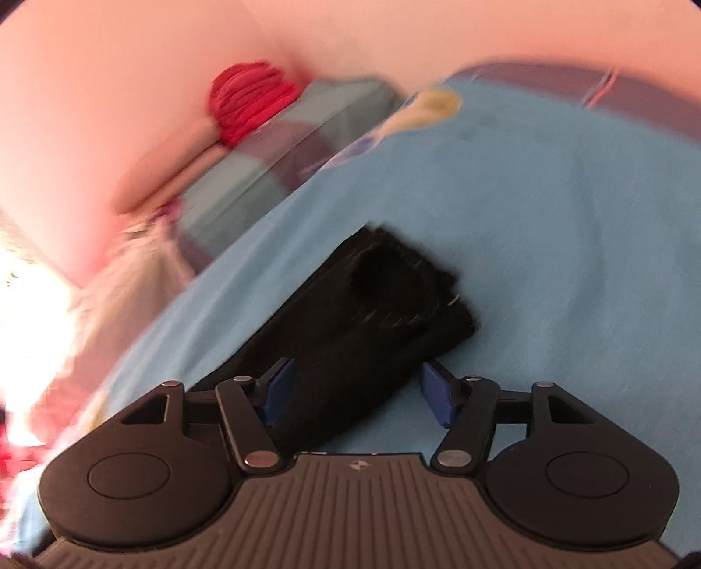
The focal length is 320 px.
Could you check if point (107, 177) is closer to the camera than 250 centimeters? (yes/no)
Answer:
Yes.
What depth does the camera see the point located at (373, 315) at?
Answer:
17 centimeters.
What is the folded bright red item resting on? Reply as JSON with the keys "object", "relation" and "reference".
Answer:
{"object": "folded red cloth", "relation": "on", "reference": "checked fabric item"}
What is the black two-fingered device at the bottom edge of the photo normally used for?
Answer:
Grasping and holding objects
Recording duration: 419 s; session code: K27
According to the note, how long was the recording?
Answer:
419 s
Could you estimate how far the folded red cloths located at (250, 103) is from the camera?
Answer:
102 centimeters.
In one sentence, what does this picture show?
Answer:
A black robotic gripper is in front of a dark piece of fabric lying on a blue cloth surface, with folded red cloth and checked fabric in the blurry background.
